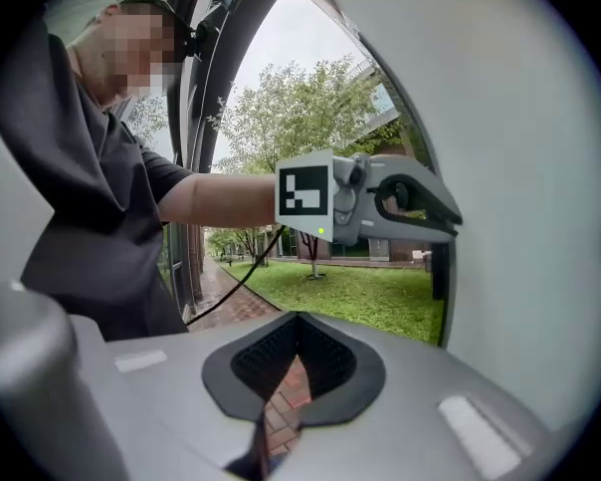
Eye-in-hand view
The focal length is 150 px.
**Question:** What distance is there between the surface at (278, 199) and the surface at (377, 167)? Reply in plain English.
**Answer:** They're about 0.11 m apart.

**Question:** Checking: how far is the surface at (338, 301) from my camera right now? Reply in plain English.
**Answer:** 2.54 m or so.

**Question:** Compute the depth of the surface at (343, 312) in camera coordinates. Reply in plain English.
**Answer:** The surface at (343, 312) sits about 2.10 m away.

**Question:** What's the range from the camera to the surface at (423, 303)? Reply in plain English.
**Answer:** It's about 1.82 m away.

**Question:** camera to the surface at (377, 167) distance pls
Reply in plain English.
**Answer:** The surface at (377, 167) sits about 0.14 m away.

**Question:** the depth at the surface at (209, 326)? Reply in plain English.
**Answer:** Approximately 1.88 m.

